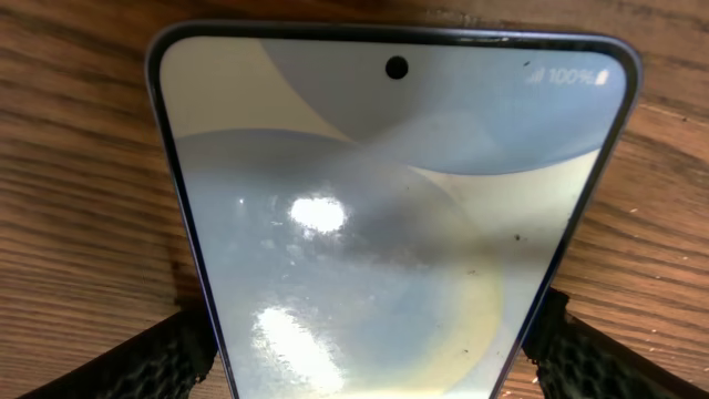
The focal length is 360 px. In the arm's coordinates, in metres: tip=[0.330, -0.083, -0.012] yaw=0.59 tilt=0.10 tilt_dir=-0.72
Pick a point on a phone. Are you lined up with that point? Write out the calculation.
Phone: pixel (388, 151)
Spot straight below the gripper: (351, 328)
Gap right in the image ≈ 0.006 m
Gap up in the image ≈ 0.054 m
Image right, in the arm's axes = (cos(yaw), sin(yaw)) = (cos(0.59), sin(0.59)) = (0.831, 0.556)
Image up, in the arm's axes = (-sin(yaw), cos(yaw)) = (-0.556, 0.831)
Move = gap right × image right + gap up × image up = 0.006 × (0.831, 0.556) + 0.054 × (-0.556, 0.831) = (-0.025, 0.048) m
Goal = tip + move = (0.330, -0.083) + (-0.025, 0.048) = (0.305, -0.035) m
Distance to move = √((-0.025)² + 0.048²) = 0.054 m
Lined up (within 0.02 m)? 0.054 ≥ 0.02, so no
